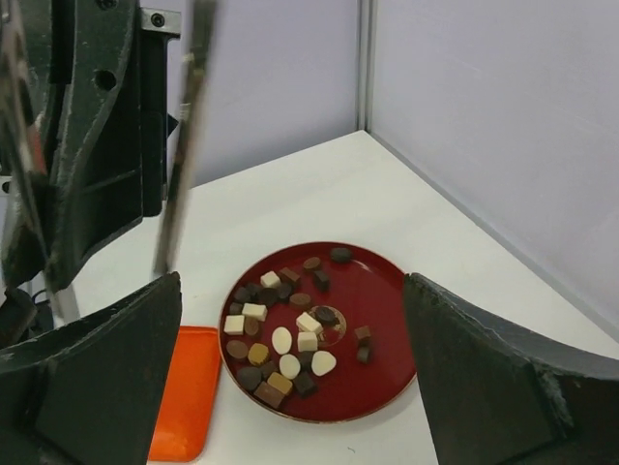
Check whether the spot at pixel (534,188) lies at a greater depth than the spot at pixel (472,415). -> Yes
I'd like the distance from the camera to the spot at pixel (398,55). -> 82.3 cm.
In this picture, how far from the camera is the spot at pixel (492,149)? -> The depth is 70.1 cm.
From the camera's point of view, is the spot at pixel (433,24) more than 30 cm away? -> Yes
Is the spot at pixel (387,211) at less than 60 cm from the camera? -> No
